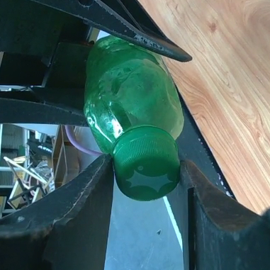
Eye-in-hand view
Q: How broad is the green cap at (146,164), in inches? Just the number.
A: 1.1
